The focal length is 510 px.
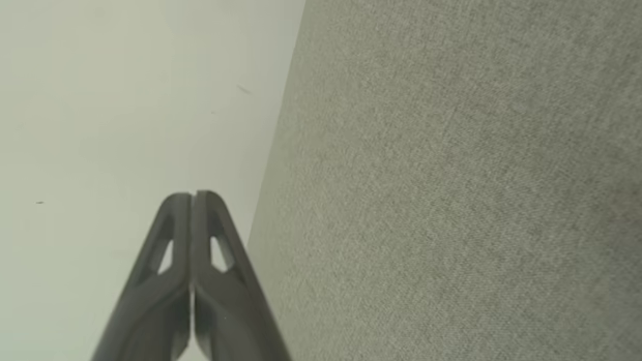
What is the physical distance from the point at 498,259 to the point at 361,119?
13.5cm

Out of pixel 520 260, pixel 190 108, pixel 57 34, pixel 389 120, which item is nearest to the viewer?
pixel 520 260

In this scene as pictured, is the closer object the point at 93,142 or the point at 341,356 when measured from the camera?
the point at 341,356

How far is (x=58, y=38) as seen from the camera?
49.8cm

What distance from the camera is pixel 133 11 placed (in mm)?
522

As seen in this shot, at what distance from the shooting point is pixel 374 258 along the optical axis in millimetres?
280

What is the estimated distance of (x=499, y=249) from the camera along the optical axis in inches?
7.99

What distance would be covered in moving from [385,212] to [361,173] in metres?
0.038

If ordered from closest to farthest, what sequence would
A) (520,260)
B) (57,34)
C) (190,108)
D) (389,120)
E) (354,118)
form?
(520,260)
(389,120)
(354,118)
(57,34)
(190,108)

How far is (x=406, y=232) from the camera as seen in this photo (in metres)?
0.256

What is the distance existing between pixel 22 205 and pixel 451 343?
510 mm

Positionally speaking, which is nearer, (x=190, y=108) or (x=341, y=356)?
(x=341, y=356)

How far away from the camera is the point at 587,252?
0.172m

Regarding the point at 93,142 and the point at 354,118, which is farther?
the point at 93,142

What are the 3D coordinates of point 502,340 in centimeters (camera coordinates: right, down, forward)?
(6.3, 5.7, 19.6)

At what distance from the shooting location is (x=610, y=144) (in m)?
0.170

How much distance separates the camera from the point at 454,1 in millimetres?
245

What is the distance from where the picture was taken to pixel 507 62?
0.210m

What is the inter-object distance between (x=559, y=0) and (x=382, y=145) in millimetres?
115

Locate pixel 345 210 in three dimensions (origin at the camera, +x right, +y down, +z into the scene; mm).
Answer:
(13, 18, 318)

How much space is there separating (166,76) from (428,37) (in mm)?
370

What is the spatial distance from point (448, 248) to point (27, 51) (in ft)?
1.555

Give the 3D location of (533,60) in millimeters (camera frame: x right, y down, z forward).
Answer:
(73, -42, 199)
